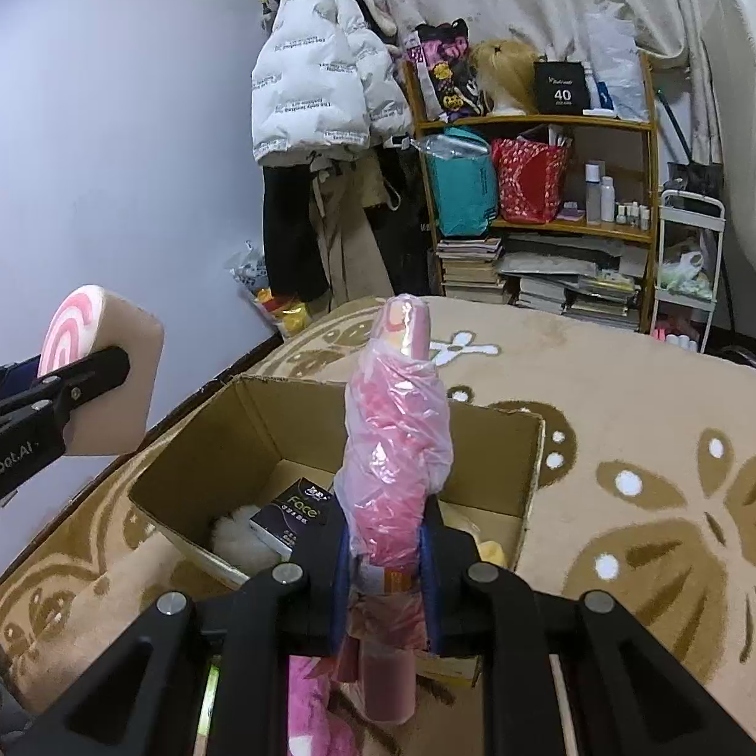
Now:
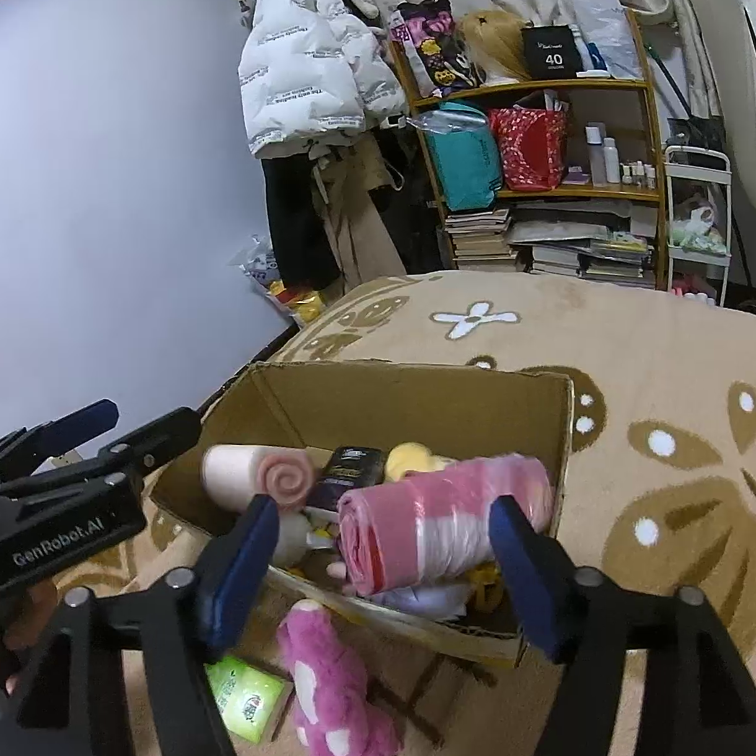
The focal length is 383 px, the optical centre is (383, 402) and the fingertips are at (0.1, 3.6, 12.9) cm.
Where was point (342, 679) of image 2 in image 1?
[307, 688]
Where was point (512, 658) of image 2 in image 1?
[469, 677]
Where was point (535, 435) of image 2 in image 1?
[504, 469]
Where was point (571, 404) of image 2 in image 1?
[541, 442]
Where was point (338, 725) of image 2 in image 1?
[301, 732]
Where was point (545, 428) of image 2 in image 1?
[515, 463]
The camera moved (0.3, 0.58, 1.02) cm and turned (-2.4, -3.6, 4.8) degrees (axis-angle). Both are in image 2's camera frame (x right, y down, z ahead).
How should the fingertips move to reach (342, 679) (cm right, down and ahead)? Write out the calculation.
Match in image 1: (307, 688)
Lens distortion: too large to triangulate
Estimated depth: about 16.9 cm
Right of the camera: about -2.2 cm
Down from the camera: about 15.3 cm
Offset = (right, down, depth) - fingertips = (-2.2, 15.3, 16.9) - (0.1, 3.6, 12.9) = (-2.3, 11.7, 4.0) cm
If I closed now, would that point be between the fingertips? no
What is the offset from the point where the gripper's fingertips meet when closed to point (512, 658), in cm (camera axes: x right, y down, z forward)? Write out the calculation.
Match in image 1: (469, 677)
Lens distortion: too large to triangulate
Estimated depth: about 15.3 cm
Right of the camera: about 6.5 cm
Down from the camera: about 12.9 cm
Offset = (right, down, depth) - fingertips = (6.5, 12.9, 15.3) - (0.1, 3.6, 12.9) = (6.4, 9.3, 2.4) cm
If I closed now, would that point be between the fingertips? no
